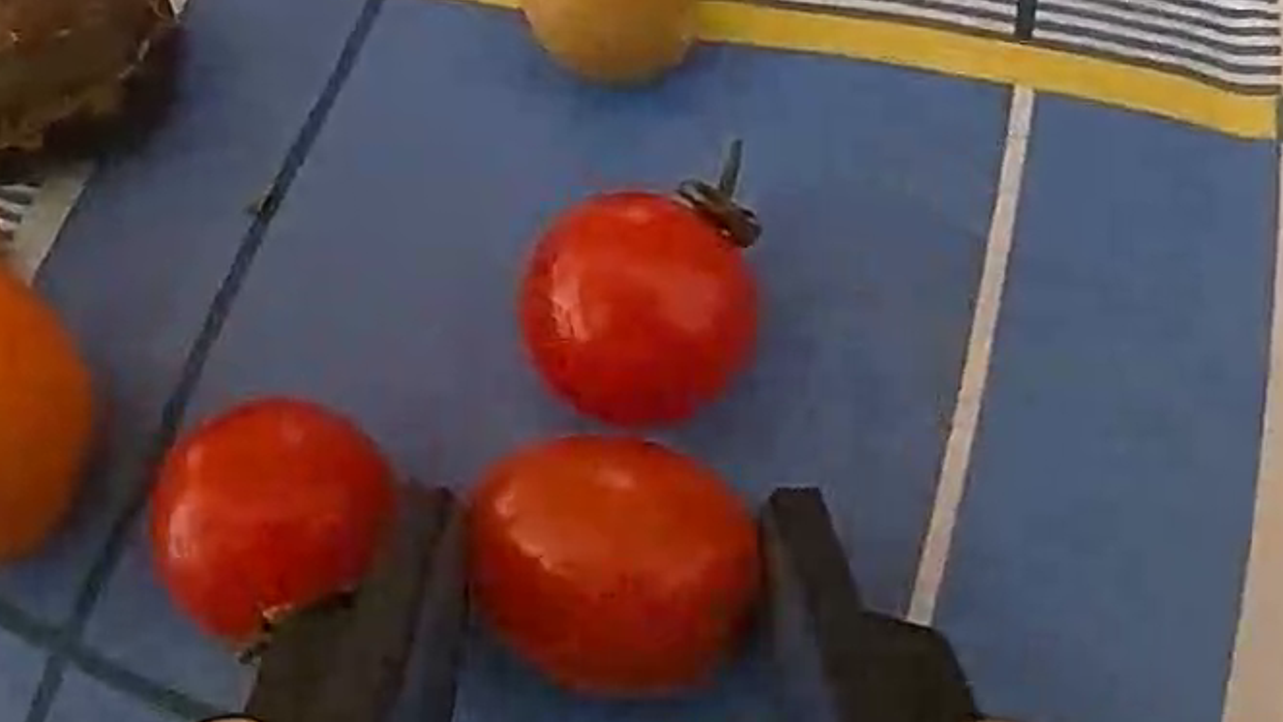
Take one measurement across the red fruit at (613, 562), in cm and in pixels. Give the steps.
True size ~ 2.5 cm
Opposite edges: (613, 438), (613, 693)
Size in pixels = 693 - 438 = 255 px
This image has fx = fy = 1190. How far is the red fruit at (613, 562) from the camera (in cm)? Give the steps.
Depth = focal length * true size / size in pixels = 1190 * 2.5 / 255 = 11.7 cm
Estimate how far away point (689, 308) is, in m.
0.123
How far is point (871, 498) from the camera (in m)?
0.126
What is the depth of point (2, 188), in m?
0.169
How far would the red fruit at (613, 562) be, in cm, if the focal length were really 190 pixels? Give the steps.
Depth = focal length * true size / size in pixels = 190 * 2.5 / 255 = 1.9 cm
